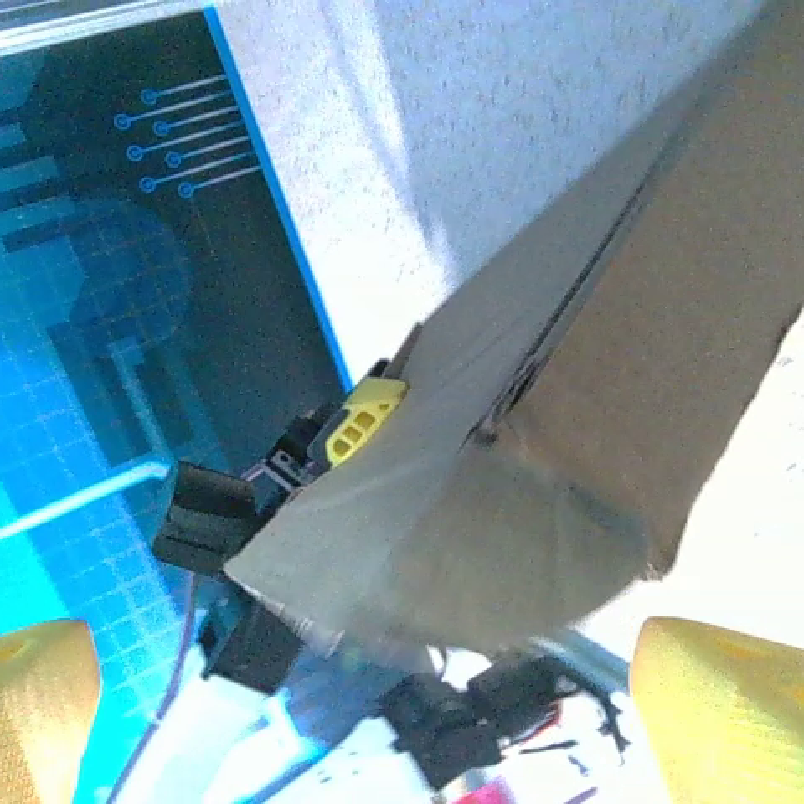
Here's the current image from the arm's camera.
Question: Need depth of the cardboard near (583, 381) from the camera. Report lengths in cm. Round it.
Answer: 13cm

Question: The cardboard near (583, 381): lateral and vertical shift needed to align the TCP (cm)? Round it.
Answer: 4cm to the right / 2cm up

